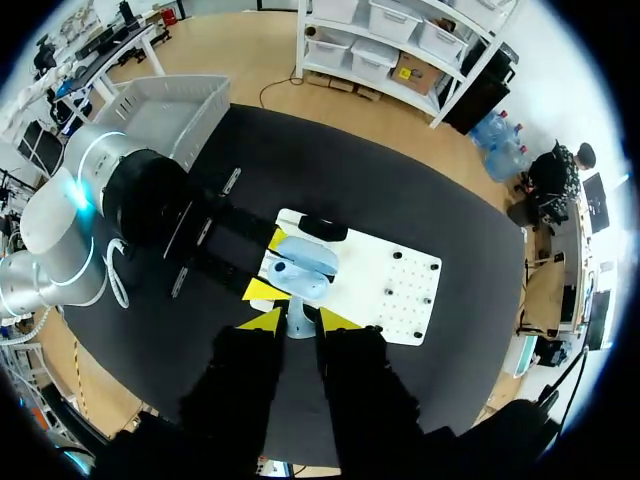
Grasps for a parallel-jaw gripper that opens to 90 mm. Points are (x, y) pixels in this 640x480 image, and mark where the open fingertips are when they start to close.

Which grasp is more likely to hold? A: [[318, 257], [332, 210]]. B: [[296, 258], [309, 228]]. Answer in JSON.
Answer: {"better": "A", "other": "finger_hits_object"}

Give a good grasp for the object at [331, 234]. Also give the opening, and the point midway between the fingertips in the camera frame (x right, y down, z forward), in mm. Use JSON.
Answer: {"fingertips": [[315, 246], [325, 216]], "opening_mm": 48, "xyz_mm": [19, -3, 311]}

